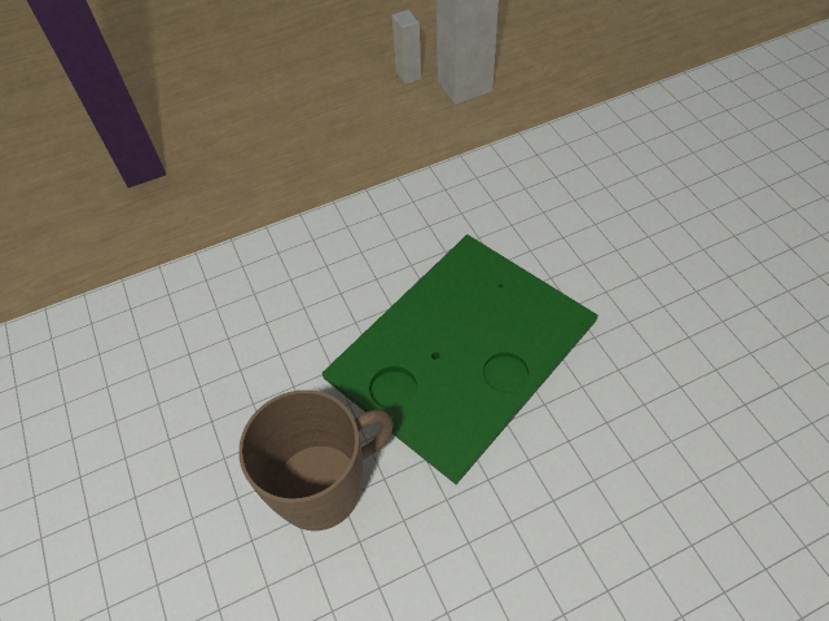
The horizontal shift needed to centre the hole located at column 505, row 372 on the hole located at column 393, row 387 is 10.2 centimetres.
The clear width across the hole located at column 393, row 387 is 4.3 centimetres.
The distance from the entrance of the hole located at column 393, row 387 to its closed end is 1.0 centimetres.
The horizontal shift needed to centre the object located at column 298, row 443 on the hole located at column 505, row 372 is 19.1 centimetres.
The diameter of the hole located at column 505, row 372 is 4.1 centimetres.
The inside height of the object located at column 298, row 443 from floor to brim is 8.6 centimetres.
